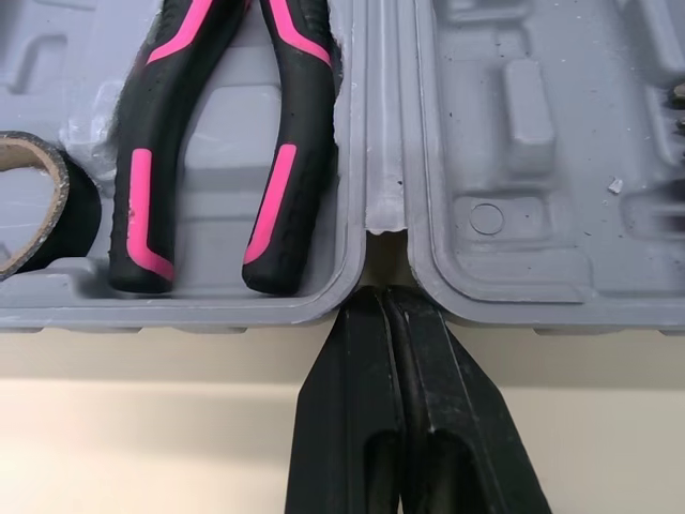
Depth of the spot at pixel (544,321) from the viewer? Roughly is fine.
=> 8 centimetres.
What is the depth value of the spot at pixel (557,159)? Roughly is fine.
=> 10 centimetres or so.
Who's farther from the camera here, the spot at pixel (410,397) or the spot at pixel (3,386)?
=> The spot at pixel (3,386) is more distant.
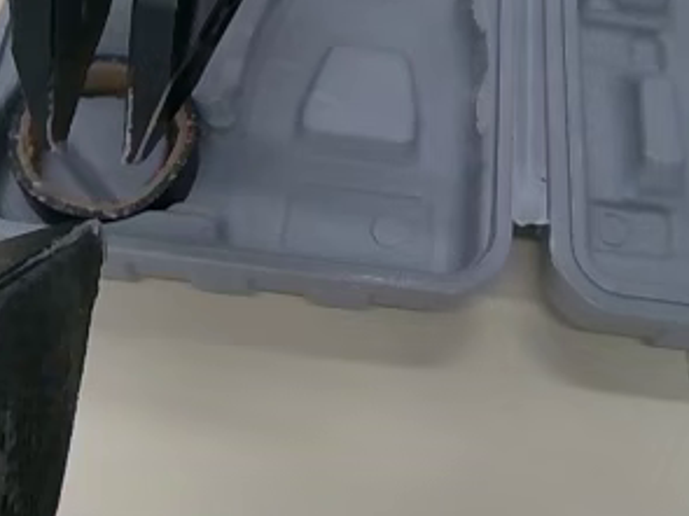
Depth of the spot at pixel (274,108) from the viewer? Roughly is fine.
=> 22 centimetres.
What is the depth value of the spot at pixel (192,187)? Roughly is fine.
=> 21 centimetres or so.
